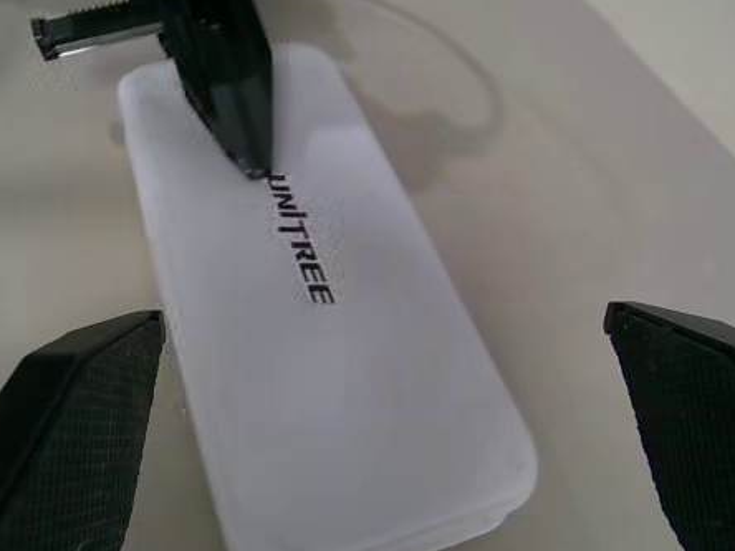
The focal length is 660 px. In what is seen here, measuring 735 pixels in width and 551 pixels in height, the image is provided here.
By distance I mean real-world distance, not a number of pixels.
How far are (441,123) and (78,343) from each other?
24.2 cm

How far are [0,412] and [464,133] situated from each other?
0.846ft

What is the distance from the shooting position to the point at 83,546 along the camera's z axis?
0.224 feet

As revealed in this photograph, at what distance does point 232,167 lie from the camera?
0.817ft

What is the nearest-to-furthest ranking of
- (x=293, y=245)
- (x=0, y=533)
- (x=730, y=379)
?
1. (x=0, y=533)
2. (x=730, y=379)
3. (x=293, y=245)

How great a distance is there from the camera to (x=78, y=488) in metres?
0.07

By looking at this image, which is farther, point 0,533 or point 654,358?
point 654,358

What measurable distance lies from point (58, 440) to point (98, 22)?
0.23 m

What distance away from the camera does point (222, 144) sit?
0.24m

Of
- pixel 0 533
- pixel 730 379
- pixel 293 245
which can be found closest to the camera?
pixel 0 533

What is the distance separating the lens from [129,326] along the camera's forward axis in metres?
0.09

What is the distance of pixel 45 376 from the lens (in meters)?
0.07

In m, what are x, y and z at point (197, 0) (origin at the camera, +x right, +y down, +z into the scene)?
(-0.062, -0.100, 0.235)

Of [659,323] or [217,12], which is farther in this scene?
[217,12]

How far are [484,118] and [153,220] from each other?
0.526 feet

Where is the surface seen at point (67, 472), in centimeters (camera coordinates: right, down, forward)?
(-3.1, 2.0, 6.5)

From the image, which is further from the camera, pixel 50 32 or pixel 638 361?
pixel 50 32

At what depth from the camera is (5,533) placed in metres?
0.06

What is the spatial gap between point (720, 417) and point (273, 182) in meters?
0.20

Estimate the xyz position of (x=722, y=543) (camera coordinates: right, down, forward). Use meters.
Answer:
(0.040, 0.030, 0.074)

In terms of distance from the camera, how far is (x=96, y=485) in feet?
0.24

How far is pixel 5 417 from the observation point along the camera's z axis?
0.06 metres

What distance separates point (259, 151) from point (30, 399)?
0.589 feet
